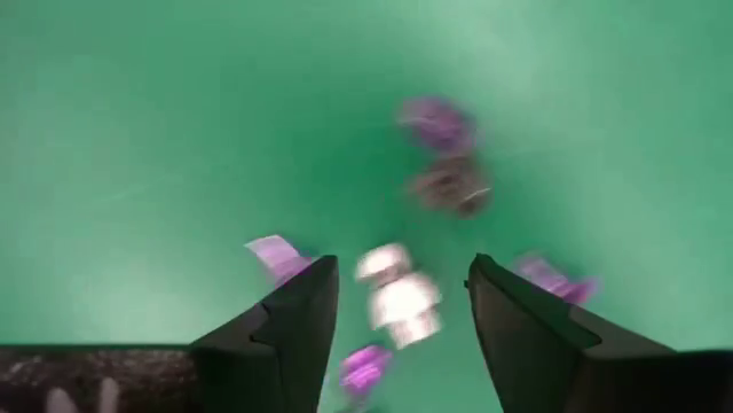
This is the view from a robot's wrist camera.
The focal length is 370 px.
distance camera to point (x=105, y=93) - 13.5 cm
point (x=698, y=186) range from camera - 11.5 cm
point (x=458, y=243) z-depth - 13.2 cm
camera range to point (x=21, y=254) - 15.9 cm
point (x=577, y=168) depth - 12.0 cm
